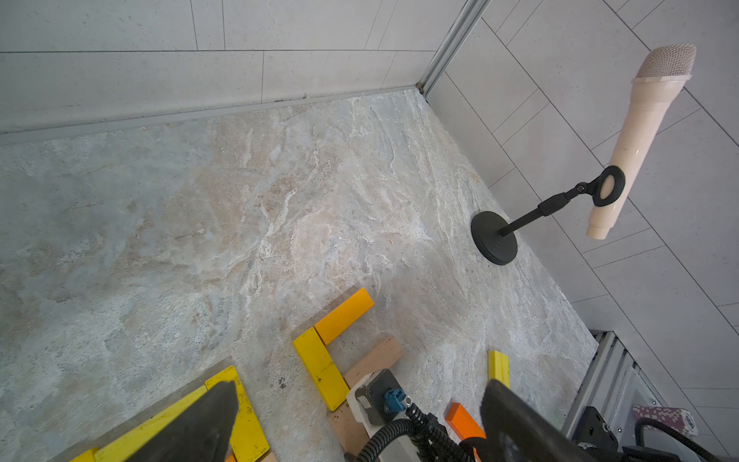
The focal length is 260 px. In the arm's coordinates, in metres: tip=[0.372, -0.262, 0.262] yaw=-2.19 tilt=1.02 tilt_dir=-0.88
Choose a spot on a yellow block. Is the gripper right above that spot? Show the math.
Yellow block: pixel (327, 377)
Where the gripper would land: (276, 392)
Gap right in the image ≈ 0.056 m
Gap up in the image ≈ 0.014 m
Image right, in the arm's axes = (cos(yaw), sin(yaw)) = (cos(-2.19), sin(-2.19)) = (-0.580, -0.814)
Image up, in the arm's axes = (-sin(yaw), cos(yaw)) = (0.814, -0.580)
Move = gap right × image right + gap up × image up = 0.056 × (-0.580, -0.814) + 0.014 × (0.814, -0.580) = (-0.021, -0.054) m
Target = tip + move = (0.372, -0.262) + (-0.021, -0.054) = (0.351, -0.316) m
Length of the move = √((-0.021)² + (-0.054)²) = 0.058 m
Lined up (within 0.02 m)? 0.058 ≥ 0.02, so no
